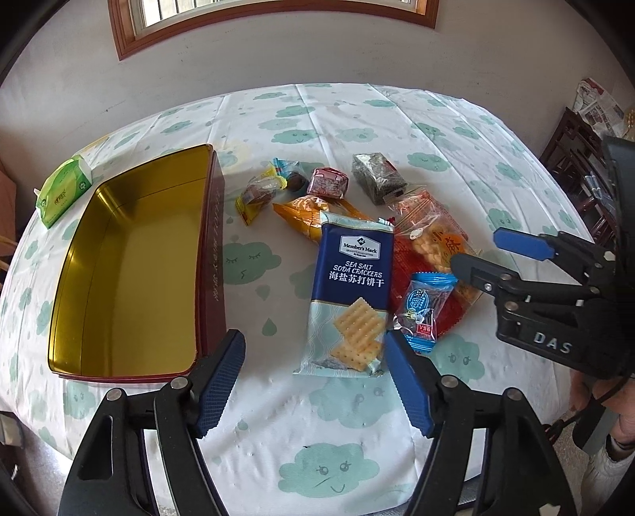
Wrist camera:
[INFO] depth of the spot at pixel column 119, row 356: 15.9 centimeters
[INFO] the spot at pixel column 431, row 301 range from camera: 15.3 centimeters
[INFO] the spot at pixel column 365, row 458 camera range: 13.1 centimeters
[INFO] further back: the spot at pixel column 364, row 448 or the spot at pixel column 273, row 126: the spot at pixel column 273, row 126
[INFO] the spot at pixel column 143, row 138 depth value: 35.7 centimeters
[INFO] camera depth of the spot at pixel column 262, row 122: 34.4 centimeters
